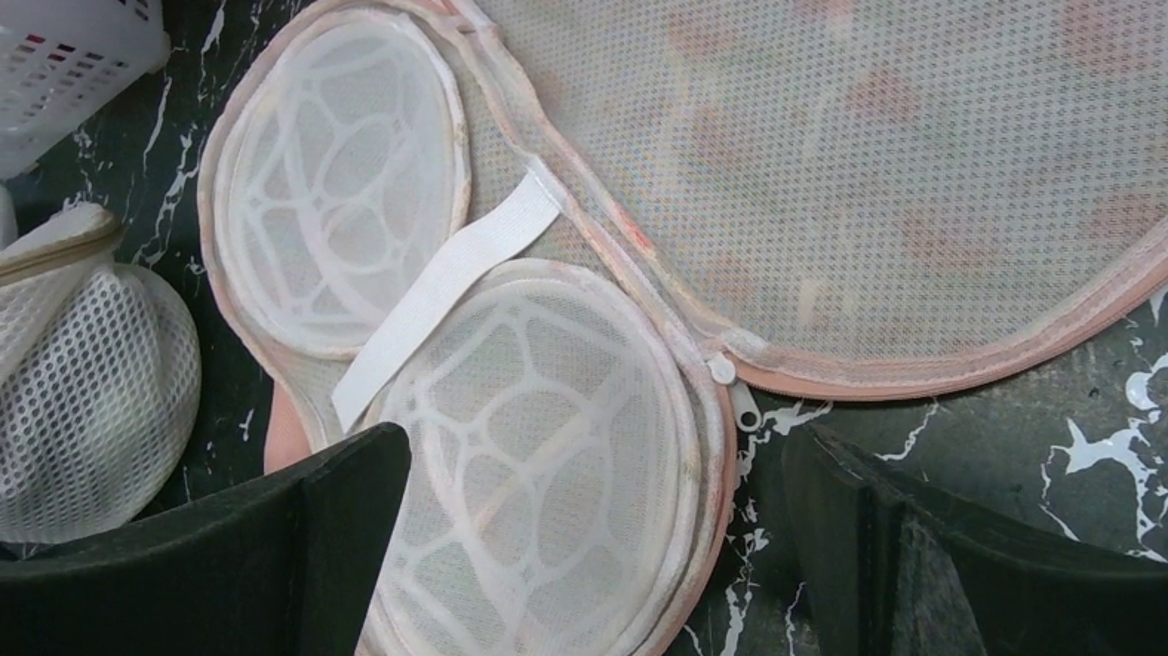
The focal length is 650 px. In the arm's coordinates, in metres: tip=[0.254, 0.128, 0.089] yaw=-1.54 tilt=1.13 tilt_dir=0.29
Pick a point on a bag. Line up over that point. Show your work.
Bag: at (98, 332)
Going straight down, the gripper lands at: (667, 445)
Error right in the picture ≈ -0.272 m
Error up in the picture ≈ 0.058 m
Picture right, in the arm's axes = (cos(yaw), sin(yaw)) = (cos(-1.54), sin(-1.54)) = (0.031, -1.000)
Picture up, in the arm's axes = (-sin(yaw), cos(yaw)) = (1.000, 0.031)
Move = error right × picture right + error up × picture up = -0.272 × (0.031, -1.000) + 0.058 × (1.000, 0.031) = (0.050, 0.274) m
New position = tip + move = (0.254, 0.128) + (0.050, 0.274) = (0.304, 0.402) m
Distance to move = √(0.050² + 0.274²) = 0.279 m
Already lined up (within 0.02 m)? 0.279 ≥ 0.02, so no
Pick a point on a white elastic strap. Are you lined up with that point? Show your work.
White elastic strap: at (500, 236)
Going straight down, the gripper lands at: (667, 445)
Error right in the picture ≈ -0.071 m
Error up in the picture ≈ 0.081 m
Picture right, in the arm's axes = (cos(yaw), sin(yaw)) = (cos(-1.54), sin(-1.54)) = (0.031, -1.000)
Picture up, in the arm's axes = (-sin(yaw), cos(yaw)) = (1.000, 0.031)
Move = error right × picture right + error up × picture up = -0.071 × (0.031, -1.000) + 0.081 × (1.000, 0.031) = (0.079, 0.074) m
New position = tip + move = (0.254, 0.128) + (0.079, 0.074) = (0.333, 0.202) m
Distance to move = √(0.079² + 0.074²) = 0.108 m
Lined up (within 0.02 m)? 0.108 ≥ 0.02, so no
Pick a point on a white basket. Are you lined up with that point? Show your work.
White basket: at (80, 45)
Going straight down, the gripper lands at: (667, 445)
Error right in the picture ≈ -0.343 m
Error up in the picture ≈ 0.232 m
Picture right, in the arm's axes = (cos(yaw), sin(yaw)) = (cos(-1.54), sin(-1.54)) = (0.031, -1.000)
Picture up, in the arm's axes = (-sin(yaw), cos(yaw)) = (1.000, 0.031)
Move = error right × picture right + error up × picture up = -0.343 × (0.031, -1.000) + 0.232 × (1.000, 0.031) = (0.221, 0.350) m
New position = tip + move = (0.254, 0.128) + (0.221, 0.350) = (0.475, 0.478) m
Distance to move = √(0.221² + 0.350²) = 0.414 m
Lined up (within 0.02 m)? 0.414 ≥ 0.02, so no
